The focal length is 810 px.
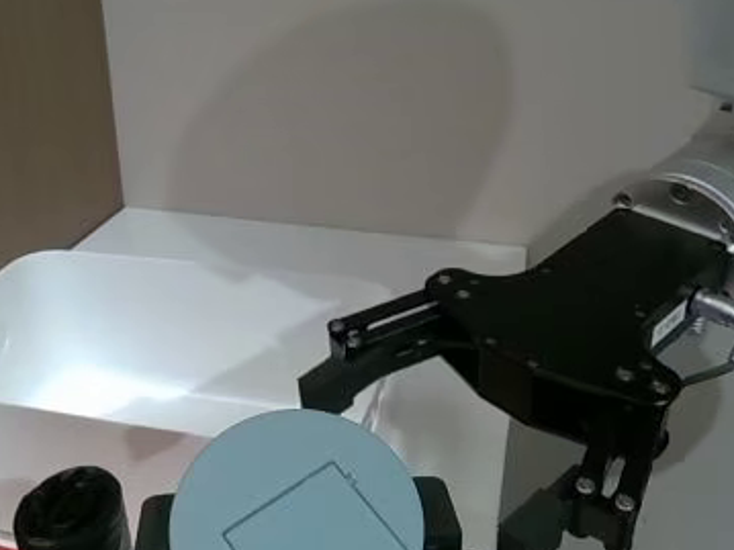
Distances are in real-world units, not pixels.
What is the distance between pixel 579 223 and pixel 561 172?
6.2 centimetres

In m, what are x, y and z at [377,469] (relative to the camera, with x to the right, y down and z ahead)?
(0.002, 0.040, 0.169)

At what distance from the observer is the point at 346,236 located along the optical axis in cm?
92.5

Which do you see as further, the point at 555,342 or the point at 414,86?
the point at 414,86

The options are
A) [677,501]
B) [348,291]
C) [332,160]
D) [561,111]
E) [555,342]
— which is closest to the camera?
[555,342]

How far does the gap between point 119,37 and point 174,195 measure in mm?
195

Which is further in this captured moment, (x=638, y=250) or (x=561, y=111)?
(x=561, y=111)

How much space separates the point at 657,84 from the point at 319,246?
14.77 inches

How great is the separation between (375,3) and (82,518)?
65.6 cm

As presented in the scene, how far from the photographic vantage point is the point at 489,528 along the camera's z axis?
1.735 ft

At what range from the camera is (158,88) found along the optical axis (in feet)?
2.970

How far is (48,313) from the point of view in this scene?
619mm

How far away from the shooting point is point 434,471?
0.573 meters

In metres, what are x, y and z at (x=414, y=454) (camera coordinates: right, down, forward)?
(0.032, 0.128, 0.588)

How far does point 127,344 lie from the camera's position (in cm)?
63.0

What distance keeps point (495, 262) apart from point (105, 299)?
1.409 ft

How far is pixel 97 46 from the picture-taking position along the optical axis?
88.2 centimetres

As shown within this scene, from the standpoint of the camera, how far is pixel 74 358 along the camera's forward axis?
0.634m

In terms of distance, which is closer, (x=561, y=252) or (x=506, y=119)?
(x=561, y=252)

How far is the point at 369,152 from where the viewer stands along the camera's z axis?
89.3cm

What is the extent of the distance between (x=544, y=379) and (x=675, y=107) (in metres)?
0.650

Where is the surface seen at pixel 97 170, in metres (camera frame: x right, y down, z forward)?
(-0.318, -0.123, 0.916)

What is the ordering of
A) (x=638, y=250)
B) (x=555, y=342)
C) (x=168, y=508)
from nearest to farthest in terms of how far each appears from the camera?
(x=168, y=508)
(x=555, y=342)
(x=638, y=250)
